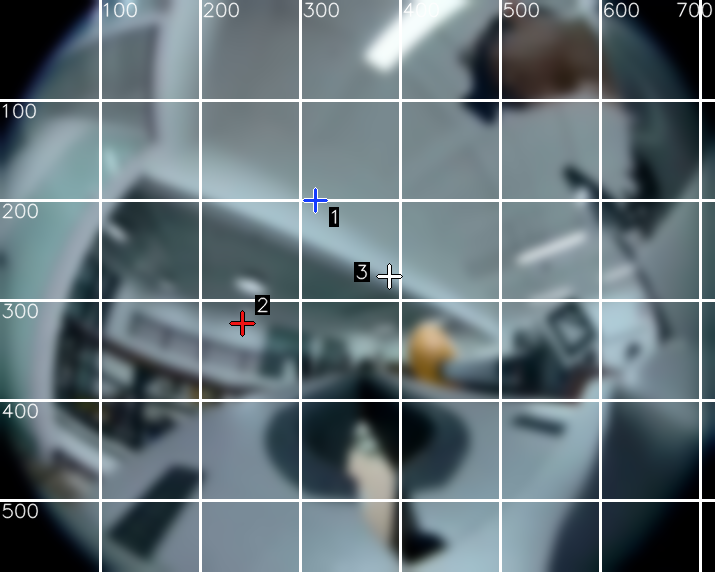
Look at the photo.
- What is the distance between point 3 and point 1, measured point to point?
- approx. 1.13 m
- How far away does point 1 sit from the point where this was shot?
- approx. 1.57 m
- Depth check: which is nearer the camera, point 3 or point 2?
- point 3
